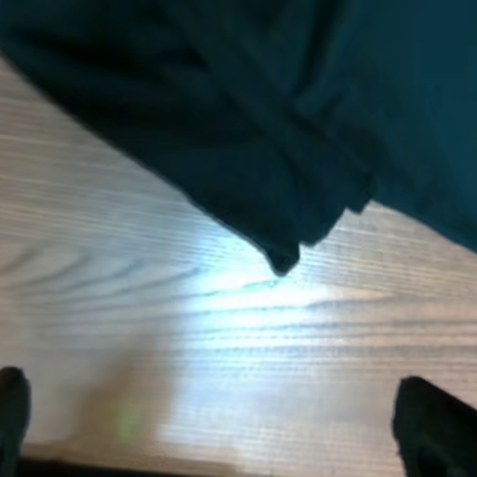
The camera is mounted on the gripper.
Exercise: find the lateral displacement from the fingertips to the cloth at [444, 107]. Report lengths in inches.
4.2 to the right
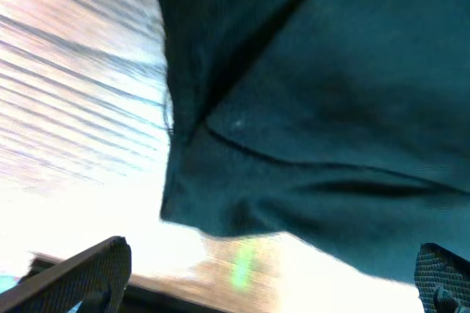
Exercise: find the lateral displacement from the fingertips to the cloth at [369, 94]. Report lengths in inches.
1.2 to the right
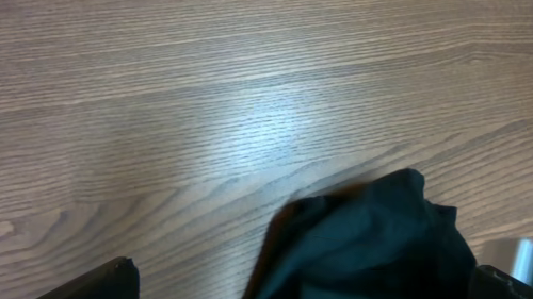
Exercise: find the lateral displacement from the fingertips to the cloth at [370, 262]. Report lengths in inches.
2.4 to the right
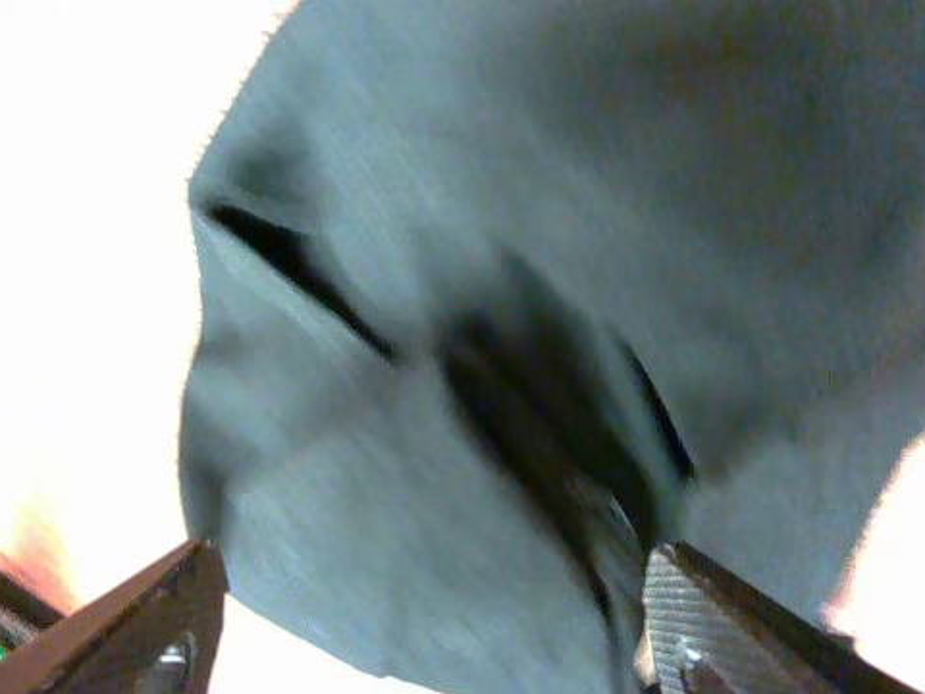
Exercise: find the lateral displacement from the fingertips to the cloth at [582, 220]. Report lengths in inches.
1.6 to the right
